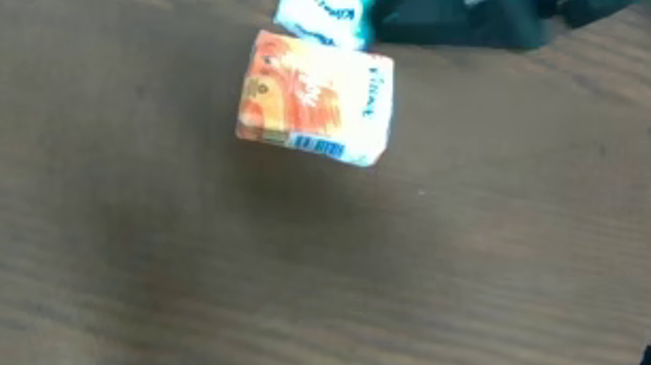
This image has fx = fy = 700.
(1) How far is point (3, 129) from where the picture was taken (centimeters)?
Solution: Around 33.0 cm
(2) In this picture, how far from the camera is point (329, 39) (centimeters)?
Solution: Around 36.4 cm
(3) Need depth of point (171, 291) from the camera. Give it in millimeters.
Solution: Around 320 mm
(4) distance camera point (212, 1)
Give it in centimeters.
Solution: Around 38.2 cm
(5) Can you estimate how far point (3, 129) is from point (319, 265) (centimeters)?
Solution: Around 16.7 cm
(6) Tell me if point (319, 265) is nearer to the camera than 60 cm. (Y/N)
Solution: Y
